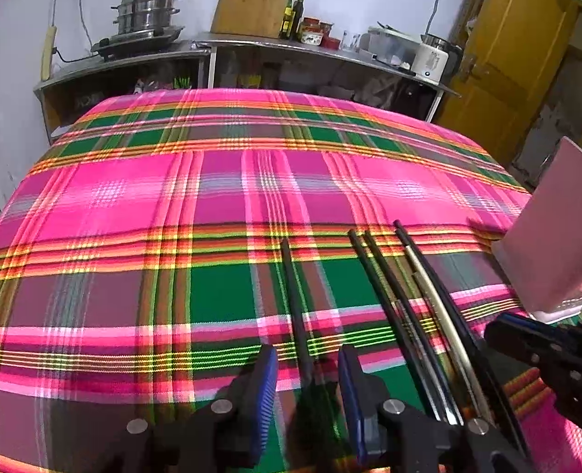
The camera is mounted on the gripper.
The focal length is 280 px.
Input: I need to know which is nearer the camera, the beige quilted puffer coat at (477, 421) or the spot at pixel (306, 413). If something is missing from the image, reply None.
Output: None
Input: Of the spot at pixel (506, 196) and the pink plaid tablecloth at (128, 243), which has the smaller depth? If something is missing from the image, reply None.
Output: pink plaid tablecloth at (128, 243)
